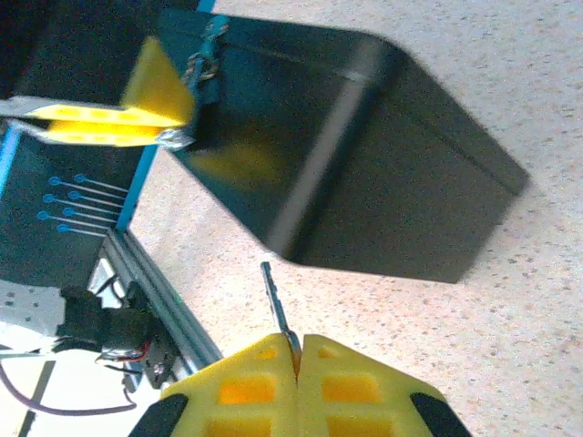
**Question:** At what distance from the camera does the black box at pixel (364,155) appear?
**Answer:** 125mm

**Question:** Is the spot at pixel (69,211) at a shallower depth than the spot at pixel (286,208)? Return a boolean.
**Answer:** false

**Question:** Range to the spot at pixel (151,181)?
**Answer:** 673mm

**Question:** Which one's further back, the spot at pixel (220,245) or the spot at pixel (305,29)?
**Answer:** the spot at pixel (220,245)

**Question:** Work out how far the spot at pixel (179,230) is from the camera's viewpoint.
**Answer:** 552mm

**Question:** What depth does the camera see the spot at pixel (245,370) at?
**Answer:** 72mm

